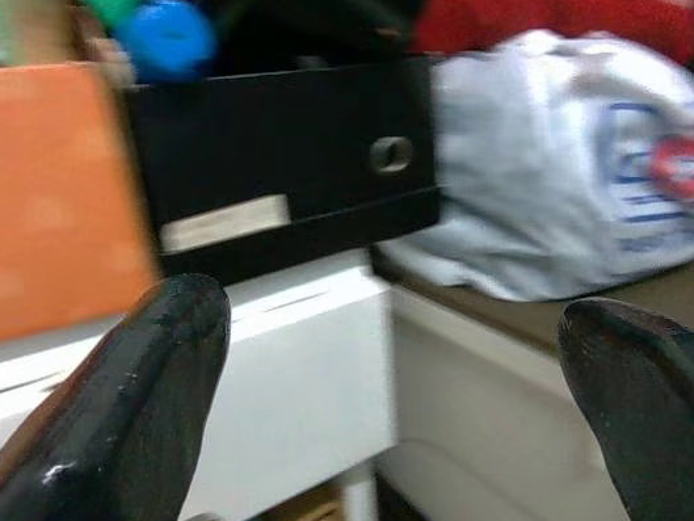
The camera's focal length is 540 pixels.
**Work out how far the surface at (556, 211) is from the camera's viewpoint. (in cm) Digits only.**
40.7

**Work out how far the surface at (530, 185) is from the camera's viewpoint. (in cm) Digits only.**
41.2

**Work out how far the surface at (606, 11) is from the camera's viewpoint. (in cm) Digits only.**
50.5

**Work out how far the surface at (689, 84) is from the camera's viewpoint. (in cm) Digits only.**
43.4

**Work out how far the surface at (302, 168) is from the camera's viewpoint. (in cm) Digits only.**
34.1

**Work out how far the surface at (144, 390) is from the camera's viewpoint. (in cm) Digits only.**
6.4

